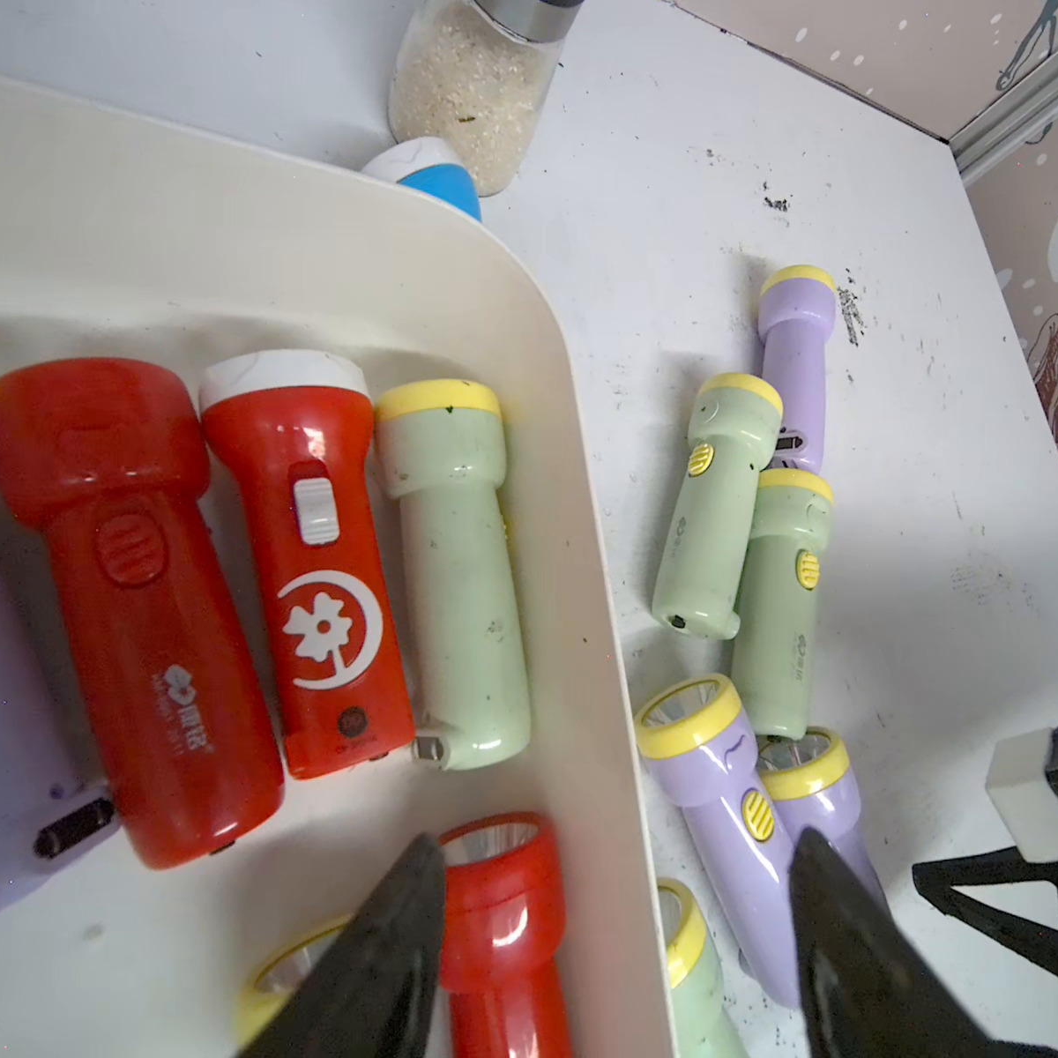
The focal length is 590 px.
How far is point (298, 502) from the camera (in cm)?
17.0
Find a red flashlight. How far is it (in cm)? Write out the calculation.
Pixel: (92, 431)
Edge pixels: (63, 361), (238, 836)
Span in pixels = √((238 − 63)² + (836 − 361)²) = 506 px
Actual span ≈ 11.9 cm
Distance = focal length × actual span ÷ span in pixels = 590 × 11.9 ÷ 506 = 13.9 cm
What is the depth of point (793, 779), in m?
0.247
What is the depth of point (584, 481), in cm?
18.3
